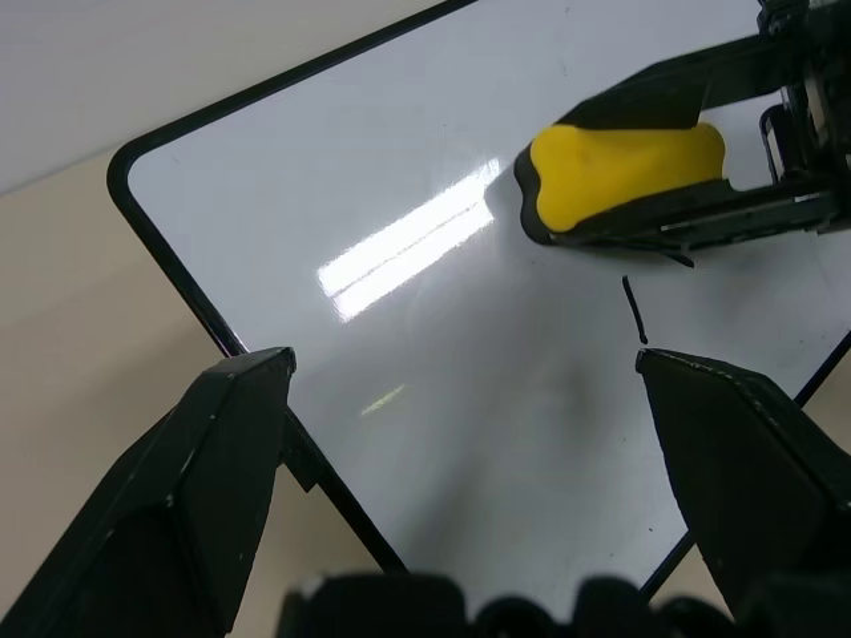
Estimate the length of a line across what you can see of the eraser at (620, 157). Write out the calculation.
Actual span ~ 6.2 cm
Opposite edges: (522, 195), (707, 124)
Span in the image = sqrt((707 - 522)**2 + (195 - 124)**2) = 198 px
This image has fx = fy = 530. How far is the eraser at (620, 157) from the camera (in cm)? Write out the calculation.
Distance = focal length * actual span / span in the image = 530 * 6.2 / 198 = 16.6 cm
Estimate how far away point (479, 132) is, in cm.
16.4
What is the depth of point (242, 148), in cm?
14.0
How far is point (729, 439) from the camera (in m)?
0.076
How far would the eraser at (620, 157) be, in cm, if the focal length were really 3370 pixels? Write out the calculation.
Distance = focal length * actual span / span in the image = 3370 * 6.2 / 198 = 105.5 cm
